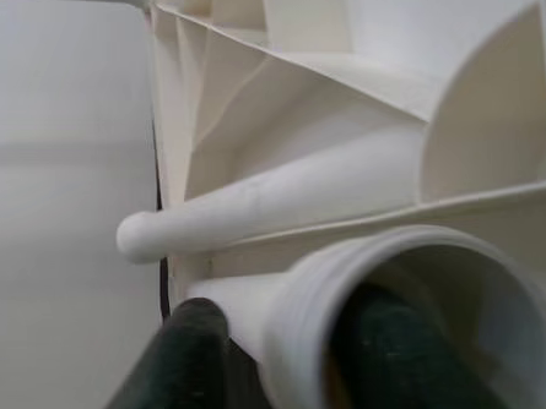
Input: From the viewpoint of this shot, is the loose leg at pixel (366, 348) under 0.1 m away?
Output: yes
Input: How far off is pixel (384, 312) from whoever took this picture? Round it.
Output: 0.07 m
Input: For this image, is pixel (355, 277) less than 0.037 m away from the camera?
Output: no
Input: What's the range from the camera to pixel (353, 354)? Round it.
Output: 0.07 m
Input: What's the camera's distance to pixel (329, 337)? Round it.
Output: 0.08 m
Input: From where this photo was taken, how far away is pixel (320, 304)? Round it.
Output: 0.08 m
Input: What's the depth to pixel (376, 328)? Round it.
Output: 0.07 m
